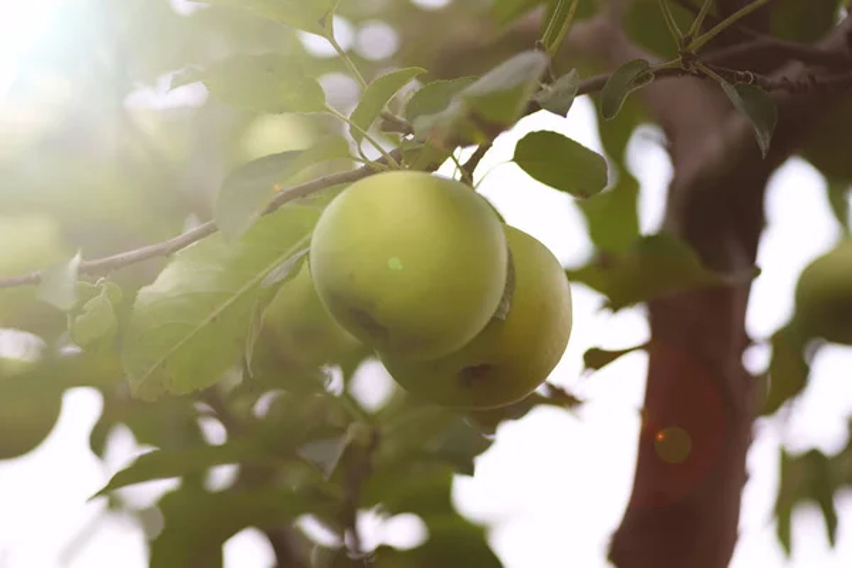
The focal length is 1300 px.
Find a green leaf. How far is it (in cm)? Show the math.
Location: (206, 306)
Opposite edges: (132, 389), (298, 206)
Size in pixels = √((298 - 132)² + (389 - 206)²) = 247 px
Physical size ≈ 9.1 cm
Depth = focal length · physical size / size in pixels = 1300 · 9.1 / 247 = 47.9 cm
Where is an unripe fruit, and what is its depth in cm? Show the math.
Location: (409, 263)
Opposite edges: (314, 232), (501, 293)
Size in pixels = √((501 - 314)² + (293 - 232)²) = 197 px
Physical size ≈ 6.3 cm
Depth = focal length · physical size / size in pixels = 1300 · 6.3 / 197 = 41.6 cm
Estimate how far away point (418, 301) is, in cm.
41.5
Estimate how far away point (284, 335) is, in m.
0.61
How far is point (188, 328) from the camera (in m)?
0.48
